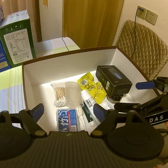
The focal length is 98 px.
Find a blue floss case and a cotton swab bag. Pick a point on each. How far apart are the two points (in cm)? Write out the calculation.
Blue floss case: at (67, 120), depth ≈ 24.0 cm
Cotton swab bag: at (58, 94), depth ≈ 29.8 cm
Difference across the image ≈ 6.6 cm
Depth difference = 29.8 − 24.0 = 5.8 cm
Distance = √(difference across the image² + depth difference²) = √(6.6² + 5.8²) = 8.8 cm
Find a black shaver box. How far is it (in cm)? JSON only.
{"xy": [113, 79], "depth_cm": 27.7}
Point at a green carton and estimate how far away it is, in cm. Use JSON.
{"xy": [18, 40], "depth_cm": 31.4}
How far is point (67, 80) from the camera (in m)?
0.359
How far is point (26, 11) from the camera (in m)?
0.379
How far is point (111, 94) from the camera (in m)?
0.274
